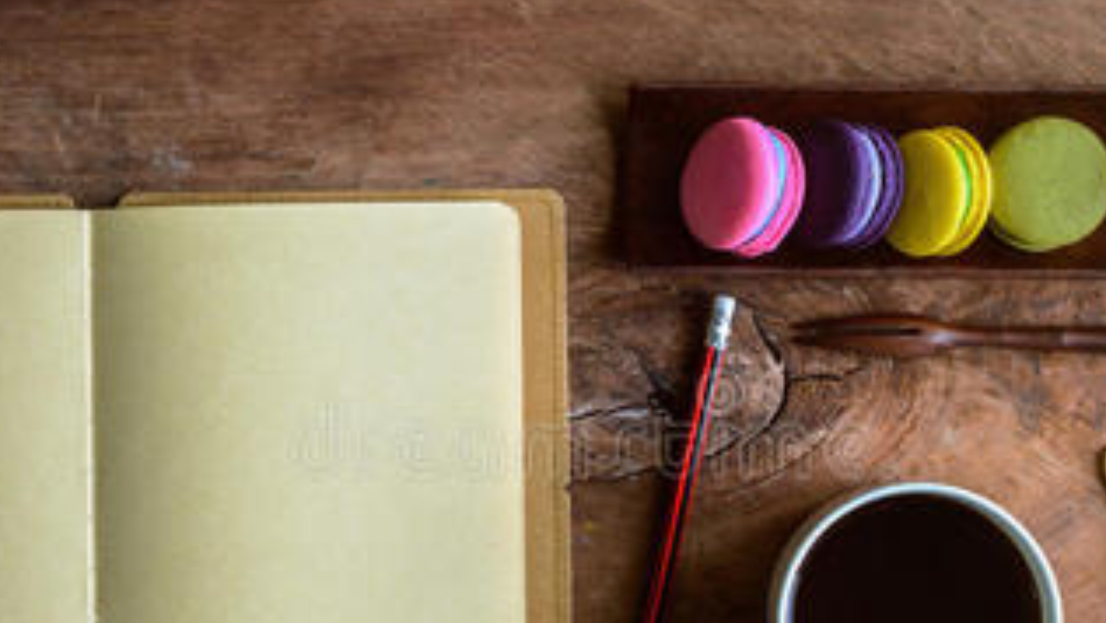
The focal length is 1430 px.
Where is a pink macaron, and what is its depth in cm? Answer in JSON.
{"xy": [743, 187], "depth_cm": 46.8}
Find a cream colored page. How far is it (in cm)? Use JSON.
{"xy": [313, 491], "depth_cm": 49.2}
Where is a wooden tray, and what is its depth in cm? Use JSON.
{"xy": [901, 113], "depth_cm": 49.9}
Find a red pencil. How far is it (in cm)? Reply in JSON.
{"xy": [659, 572], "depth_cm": 49.4}
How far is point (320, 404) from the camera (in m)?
0.493
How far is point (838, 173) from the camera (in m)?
0.477
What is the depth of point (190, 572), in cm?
48.9
